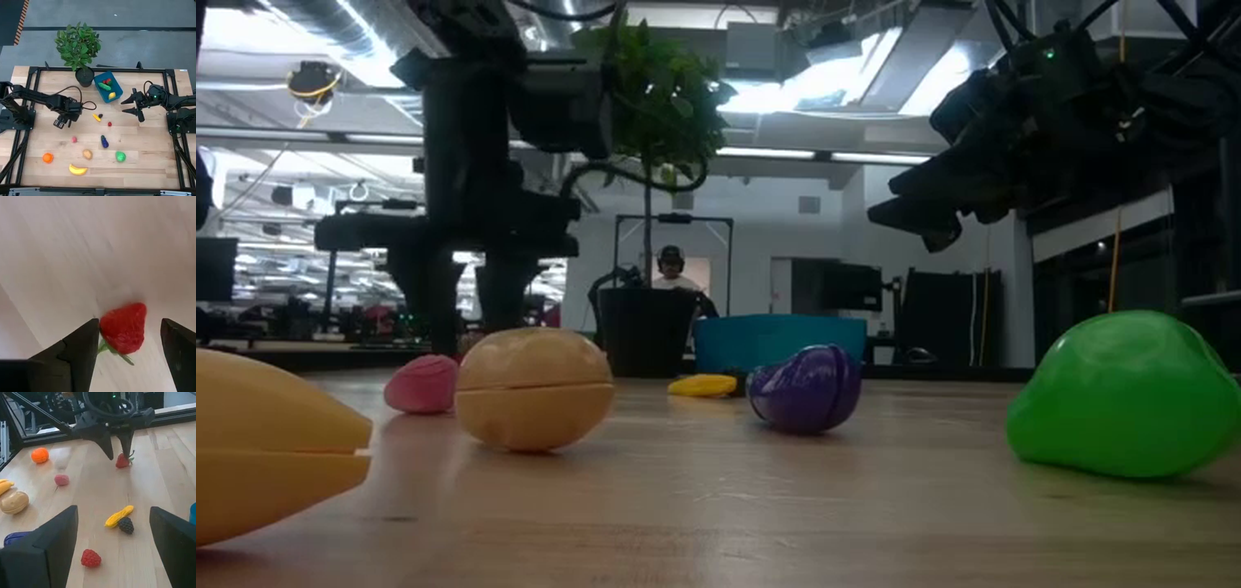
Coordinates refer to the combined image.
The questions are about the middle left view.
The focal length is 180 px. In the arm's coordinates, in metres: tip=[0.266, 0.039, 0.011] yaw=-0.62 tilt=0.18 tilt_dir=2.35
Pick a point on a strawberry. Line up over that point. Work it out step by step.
Strawberry: at (124, 328)
Going straight down, the gripper lands at: (132, 320)
Error right in the picture: about -0.006 m
Error up in the picture: about -0.004 m
Picture right, in the arm's axes = (cos(yaw), sin(yaw)) = (cos(-0.62), sin(-0.62)) = (0.814, -0.581)
Picture up, in the arm's axes = (-sin(yaw), cos(yaw)) = (0.581, 0.814)
Move = error right * picture right + error up * picture up = -0.006 * (0.814, -0.581) + (-0.004) * (0.581, 0.814) = (-0.007, 0.000) m
New position = tip + move = (0.266, 0.039) + (-0.007, 0.000) = (0.259, 0.039) m
Length of the move = sqrt((-0.007)^2 + 0.000^2) = 0.007 m
Lined up already (within 0.02 m)? 0.007 < 0.02, so yes
